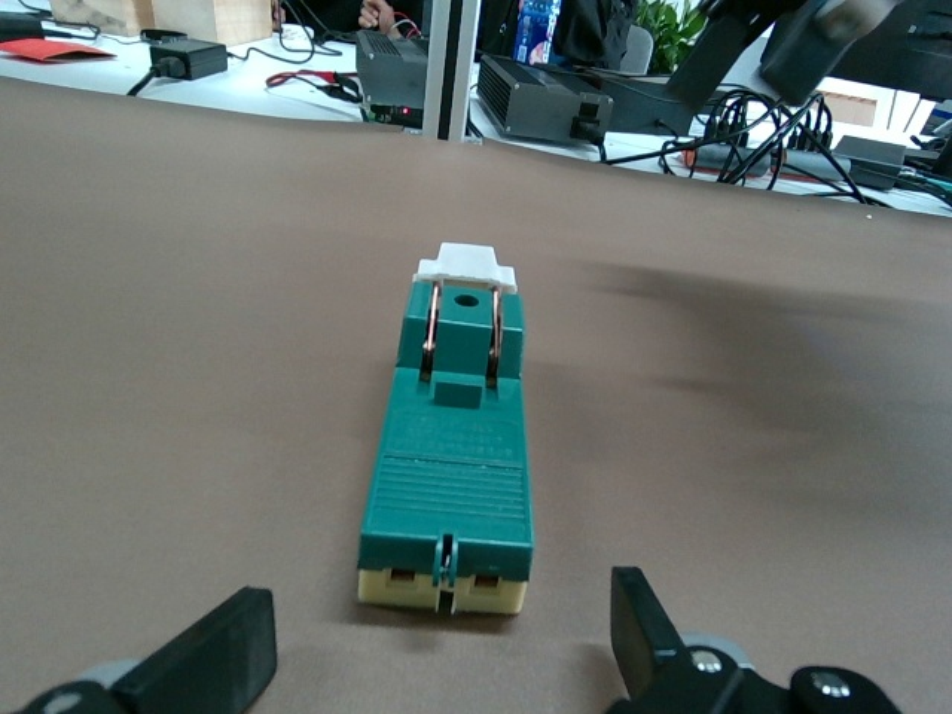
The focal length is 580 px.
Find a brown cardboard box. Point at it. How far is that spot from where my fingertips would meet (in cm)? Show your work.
Where the fingertips would meet: pixel (444, 581), depth: about 16.4 cm
Brown cardboard box: pixel (216, 29), depth: about 83.4 cm
Forward = object depth - fingertip depth = 83.4 - 16.4 = 67.0 cm
Right of the fingertips: about -37.6 cm
Down from the fingertips: about -55.1 cm
Straight-line distance = sqrt(forward^2 + right^2 + down^2) = sqrt(67.0^2 + (-37.6)^2 + (-55.1)^2) = 94.5 cm
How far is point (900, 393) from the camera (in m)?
0.281
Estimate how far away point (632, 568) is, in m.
0.144
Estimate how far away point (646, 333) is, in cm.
29.6
